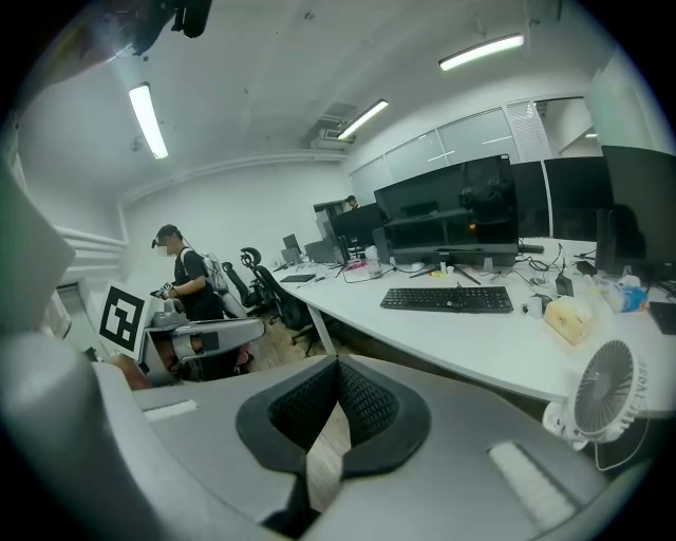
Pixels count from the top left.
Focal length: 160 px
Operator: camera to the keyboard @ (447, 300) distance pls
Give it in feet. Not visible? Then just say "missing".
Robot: ~1.5 feet
